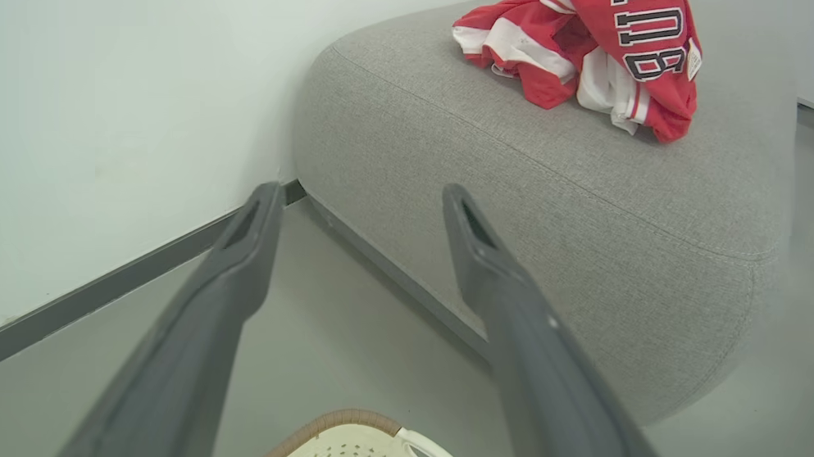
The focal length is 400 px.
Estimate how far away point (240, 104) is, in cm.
55.6
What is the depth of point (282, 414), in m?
0.47
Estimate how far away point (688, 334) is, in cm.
31.2
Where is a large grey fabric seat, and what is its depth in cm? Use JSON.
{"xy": [639, 222], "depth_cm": 32.8}
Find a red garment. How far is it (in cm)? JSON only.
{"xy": [629, 66], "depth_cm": 33.7}
